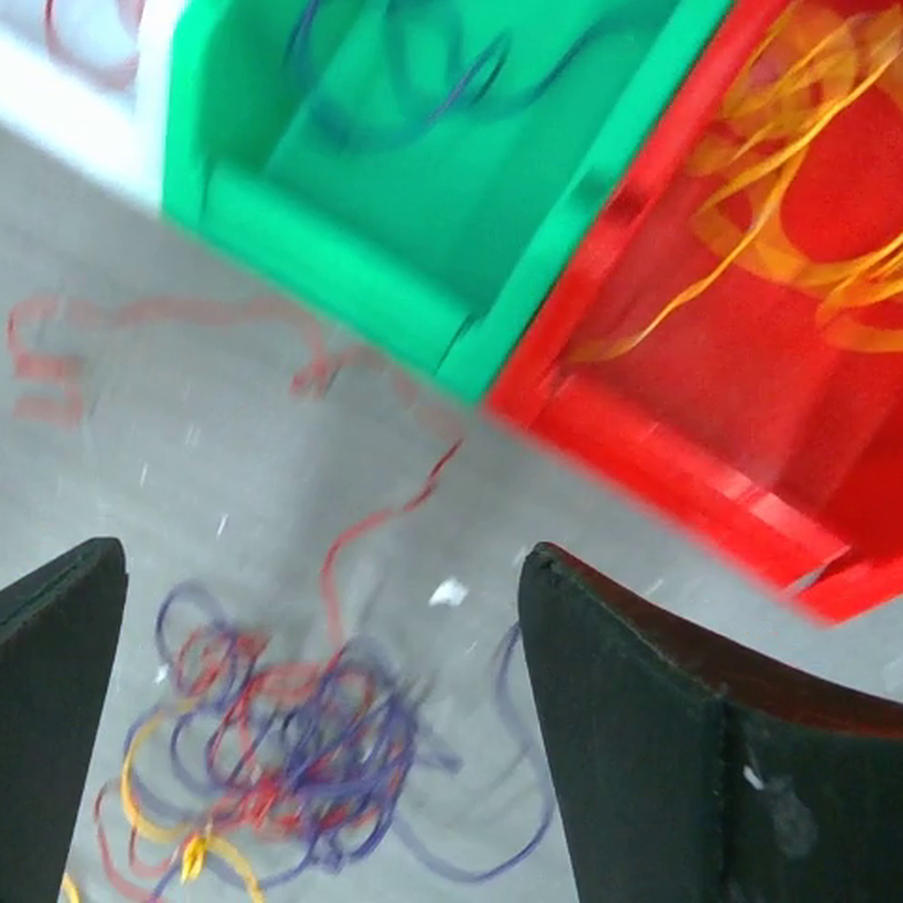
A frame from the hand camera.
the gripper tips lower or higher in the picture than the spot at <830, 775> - Higher.
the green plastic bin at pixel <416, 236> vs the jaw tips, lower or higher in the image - Higher.
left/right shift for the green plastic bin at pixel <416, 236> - Right: 0.032 m.
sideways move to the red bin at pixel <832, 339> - Right: 0.162 m.
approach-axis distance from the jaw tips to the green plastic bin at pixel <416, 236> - 0.156 m.
